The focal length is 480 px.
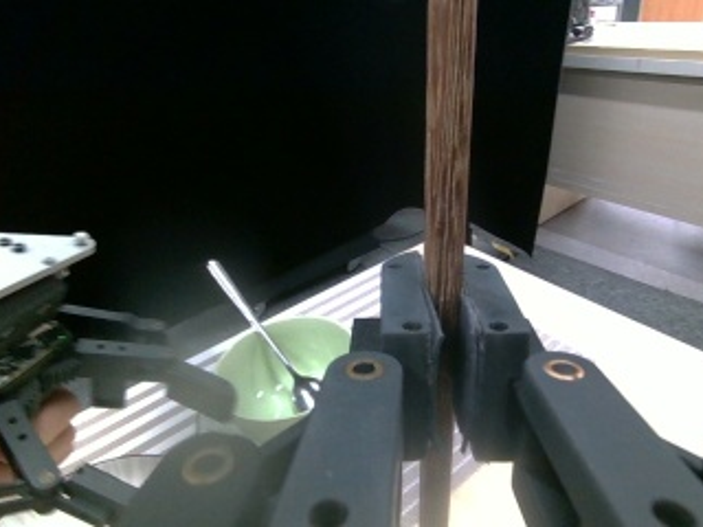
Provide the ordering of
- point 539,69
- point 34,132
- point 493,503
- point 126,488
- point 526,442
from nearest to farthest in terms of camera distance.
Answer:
point 526,442, point 126,488, point 493,503, point 34,132, point 539,69

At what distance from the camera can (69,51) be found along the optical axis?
1056mm

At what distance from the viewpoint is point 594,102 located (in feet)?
4.843

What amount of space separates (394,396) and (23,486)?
0.206 metres

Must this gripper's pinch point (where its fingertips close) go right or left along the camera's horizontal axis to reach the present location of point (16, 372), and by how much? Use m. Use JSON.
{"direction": "left", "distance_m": 0.171}

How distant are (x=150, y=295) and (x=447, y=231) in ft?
4.579

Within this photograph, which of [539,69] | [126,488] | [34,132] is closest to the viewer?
[126,488]

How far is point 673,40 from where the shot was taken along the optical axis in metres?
1.348

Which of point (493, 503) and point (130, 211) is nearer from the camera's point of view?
point (493, 503)

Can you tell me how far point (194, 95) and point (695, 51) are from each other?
133.6cm

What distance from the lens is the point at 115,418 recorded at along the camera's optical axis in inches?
18.77

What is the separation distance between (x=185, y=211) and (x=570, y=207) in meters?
1.613

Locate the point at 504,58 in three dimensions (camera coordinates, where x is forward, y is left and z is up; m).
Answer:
(1.319, -0.436, 0.585)

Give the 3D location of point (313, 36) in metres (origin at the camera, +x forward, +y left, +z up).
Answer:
(1.396, 0.109, 0.662)

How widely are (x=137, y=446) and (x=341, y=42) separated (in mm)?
1330

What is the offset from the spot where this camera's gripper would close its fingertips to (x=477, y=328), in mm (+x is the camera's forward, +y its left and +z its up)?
(-35, -2, -4)

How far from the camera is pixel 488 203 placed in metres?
1.603

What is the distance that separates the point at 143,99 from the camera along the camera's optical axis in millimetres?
1180

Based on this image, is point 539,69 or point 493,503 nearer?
point 493,503

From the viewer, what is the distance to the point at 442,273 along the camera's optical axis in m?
0.090

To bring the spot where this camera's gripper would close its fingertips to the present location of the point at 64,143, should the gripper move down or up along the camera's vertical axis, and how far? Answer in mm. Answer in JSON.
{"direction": "up", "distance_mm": 273}

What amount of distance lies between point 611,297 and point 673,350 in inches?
48.11

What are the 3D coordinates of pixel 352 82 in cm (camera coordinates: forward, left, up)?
(153.6, -0.7, 58.3)

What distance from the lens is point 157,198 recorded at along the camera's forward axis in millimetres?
1282

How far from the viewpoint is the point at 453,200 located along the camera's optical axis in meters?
0.085

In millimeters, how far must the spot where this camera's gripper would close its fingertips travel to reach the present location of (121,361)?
204

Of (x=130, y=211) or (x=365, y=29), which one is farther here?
(x=365, y=29)
